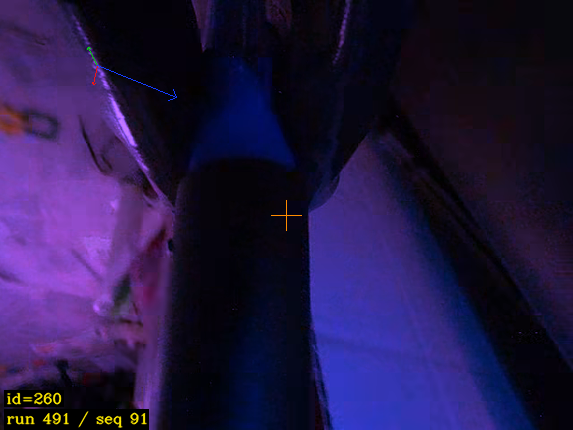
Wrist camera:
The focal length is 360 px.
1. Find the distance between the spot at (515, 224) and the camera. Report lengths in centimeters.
44.5 cm
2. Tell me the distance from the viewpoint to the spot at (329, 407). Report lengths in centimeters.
23.9 cm
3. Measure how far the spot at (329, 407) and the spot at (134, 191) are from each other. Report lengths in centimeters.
90.0 cm
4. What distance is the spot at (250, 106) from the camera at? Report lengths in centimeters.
6.6 cm
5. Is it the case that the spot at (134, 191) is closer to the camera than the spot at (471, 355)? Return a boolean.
False
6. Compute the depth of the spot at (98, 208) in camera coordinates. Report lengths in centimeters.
108.0 cm
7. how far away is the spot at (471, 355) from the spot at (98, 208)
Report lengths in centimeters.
102.5 cm
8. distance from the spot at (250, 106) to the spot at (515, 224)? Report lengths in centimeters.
47.7 cm
